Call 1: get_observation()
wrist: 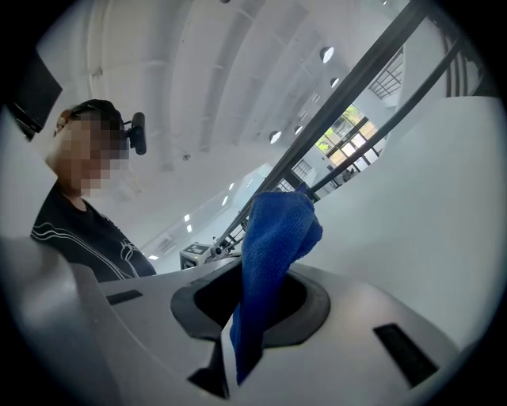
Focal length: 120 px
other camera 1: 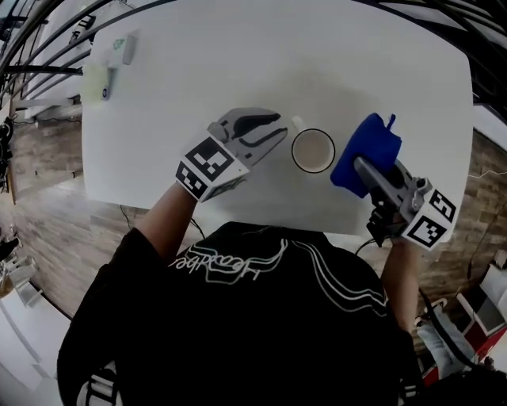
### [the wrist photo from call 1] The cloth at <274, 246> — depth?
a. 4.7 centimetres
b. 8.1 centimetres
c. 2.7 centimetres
b.

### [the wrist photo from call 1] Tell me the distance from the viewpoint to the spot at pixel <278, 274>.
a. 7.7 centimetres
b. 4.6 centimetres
a.

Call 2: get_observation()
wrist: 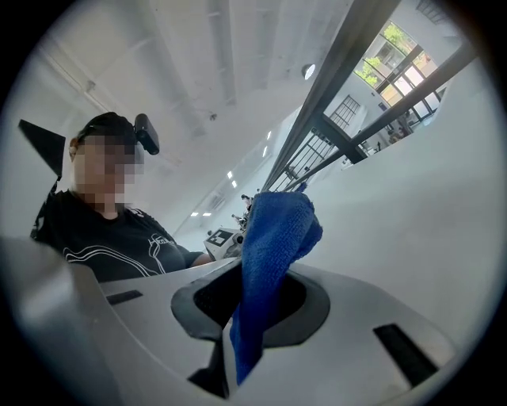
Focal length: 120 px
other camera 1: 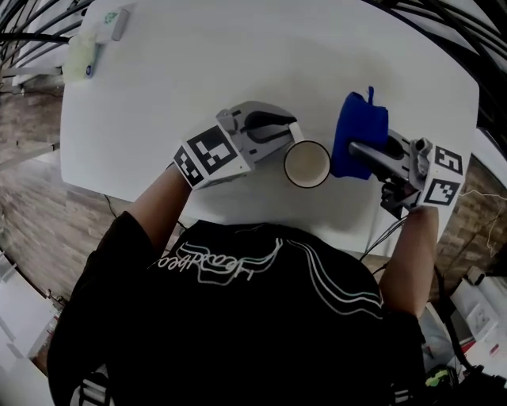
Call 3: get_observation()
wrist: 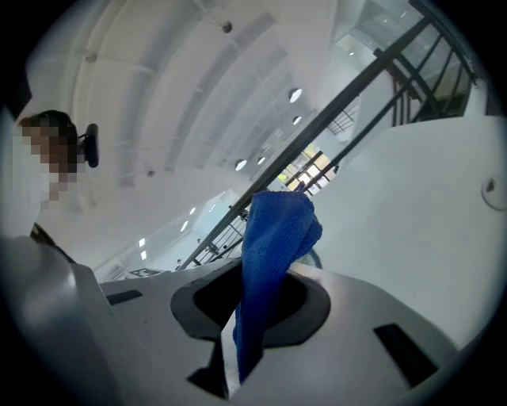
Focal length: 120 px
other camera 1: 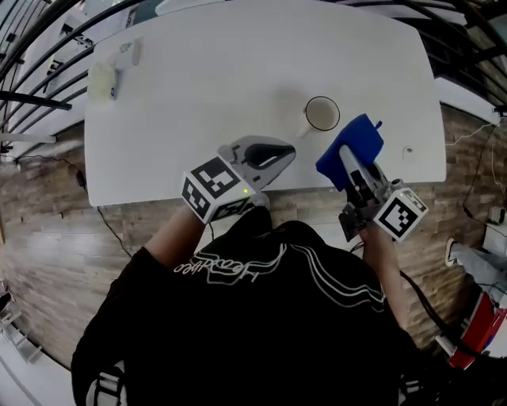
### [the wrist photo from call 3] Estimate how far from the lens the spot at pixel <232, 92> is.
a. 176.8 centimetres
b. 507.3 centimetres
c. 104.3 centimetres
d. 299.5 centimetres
d.

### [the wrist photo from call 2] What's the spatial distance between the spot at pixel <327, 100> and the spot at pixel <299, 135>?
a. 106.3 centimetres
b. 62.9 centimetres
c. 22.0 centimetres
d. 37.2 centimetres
c.

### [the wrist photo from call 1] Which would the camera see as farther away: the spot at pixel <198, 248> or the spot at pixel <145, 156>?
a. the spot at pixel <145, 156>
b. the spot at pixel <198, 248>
a.

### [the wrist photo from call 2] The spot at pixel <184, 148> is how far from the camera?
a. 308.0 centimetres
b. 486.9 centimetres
a.

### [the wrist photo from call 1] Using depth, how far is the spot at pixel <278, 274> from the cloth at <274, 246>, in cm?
2.1 centimetres

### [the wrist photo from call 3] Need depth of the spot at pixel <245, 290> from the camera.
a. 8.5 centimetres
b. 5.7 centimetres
a.

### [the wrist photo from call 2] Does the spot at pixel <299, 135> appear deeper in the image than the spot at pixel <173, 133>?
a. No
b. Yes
a.

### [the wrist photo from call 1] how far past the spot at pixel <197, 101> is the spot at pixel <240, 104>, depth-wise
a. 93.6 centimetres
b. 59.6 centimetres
a.

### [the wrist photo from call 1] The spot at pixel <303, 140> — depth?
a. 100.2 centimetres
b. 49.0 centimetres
b.

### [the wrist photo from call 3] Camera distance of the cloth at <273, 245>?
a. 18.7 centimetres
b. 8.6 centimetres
b.

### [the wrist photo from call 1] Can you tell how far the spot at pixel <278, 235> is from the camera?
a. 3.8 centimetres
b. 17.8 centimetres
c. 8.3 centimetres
c.

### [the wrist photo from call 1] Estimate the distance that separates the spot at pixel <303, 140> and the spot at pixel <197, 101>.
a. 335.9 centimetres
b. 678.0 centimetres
a.

